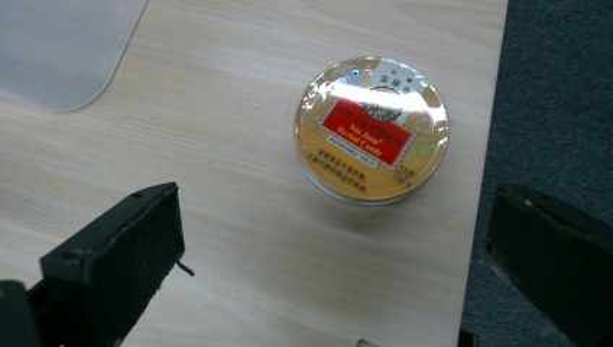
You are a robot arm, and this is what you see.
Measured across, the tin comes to 0.069 meters.
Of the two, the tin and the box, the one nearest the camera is the tin.
